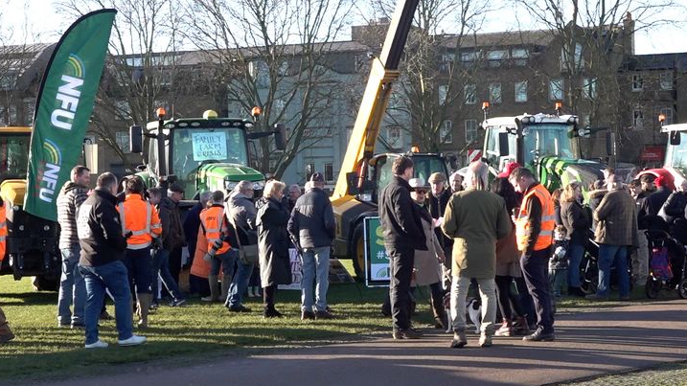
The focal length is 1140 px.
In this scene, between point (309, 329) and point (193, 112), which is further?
point (193, 112)

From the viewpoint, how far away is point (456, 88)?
180 feet

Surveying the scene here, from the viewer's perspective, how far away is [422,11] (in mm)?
50684

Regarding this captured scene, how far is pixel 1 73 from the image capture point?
1866 inches

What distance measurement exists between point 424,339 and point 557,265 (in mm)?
5092

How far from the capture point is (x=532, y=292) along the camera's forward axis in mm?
12414

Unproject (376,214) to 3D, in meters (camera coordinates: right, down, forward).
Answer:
(0.55, 0.36, 19.24)

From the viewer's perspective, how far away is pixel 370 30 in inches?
2009

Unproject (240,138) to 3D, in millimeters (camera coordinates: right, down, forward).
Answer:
(-2044, -1089, 22871)

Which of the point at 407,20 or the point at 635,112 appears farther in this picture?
the point at 635,112

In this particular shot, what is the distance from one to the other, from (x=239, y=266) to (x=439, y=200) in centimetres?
301

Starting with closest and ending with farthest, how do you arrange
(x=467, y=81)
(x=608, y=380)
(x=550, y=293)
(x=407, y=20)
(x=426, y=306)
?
(x=608, y=380) < (x=550, y=293) < (x=426, y=306) < (x=407, y=20) < (x=467, y=81)

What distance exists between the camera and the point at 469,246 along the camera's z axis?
1191 cm

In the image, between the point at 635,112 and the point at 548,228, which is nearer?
the point at 548,228

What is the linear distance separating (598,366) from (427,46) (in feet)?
133

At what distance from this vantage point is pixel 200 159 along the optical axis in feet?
73.4

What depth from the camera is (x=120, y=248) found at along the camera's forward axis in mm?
12434

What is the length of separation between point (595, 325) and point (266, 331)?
400 centimetres

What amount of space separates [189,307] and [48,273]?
10.7ft

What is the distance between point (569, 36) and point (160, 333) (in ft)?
132

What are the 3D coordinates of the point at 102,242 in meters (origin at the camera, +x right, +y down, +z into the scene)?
(-2.60, 0.54, 12.35)

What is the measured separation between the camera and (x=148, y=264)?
46.5 feet

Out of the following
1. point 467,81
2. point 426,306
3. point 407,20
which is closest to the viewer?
point 426,306
